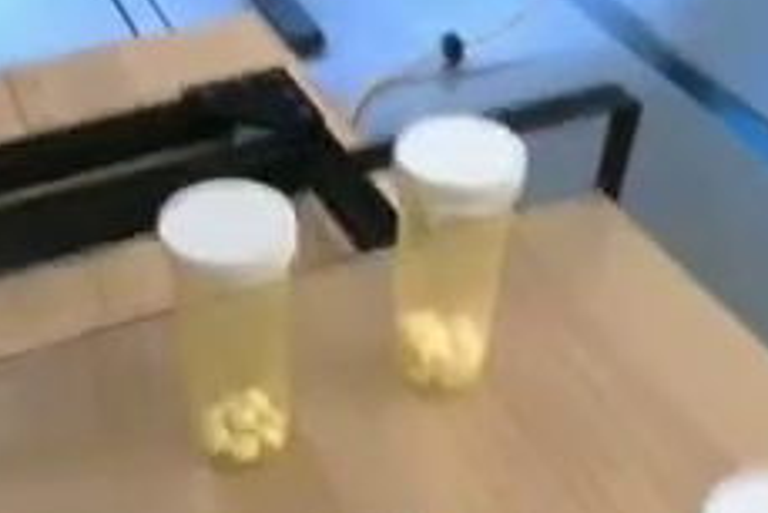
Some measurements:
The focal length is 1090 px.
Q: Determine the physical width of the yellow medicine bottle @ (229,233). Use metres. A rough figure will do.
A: 0.02 m.
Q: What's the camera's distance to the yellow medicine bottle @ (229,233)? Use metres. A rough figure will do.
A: 0.21 m.
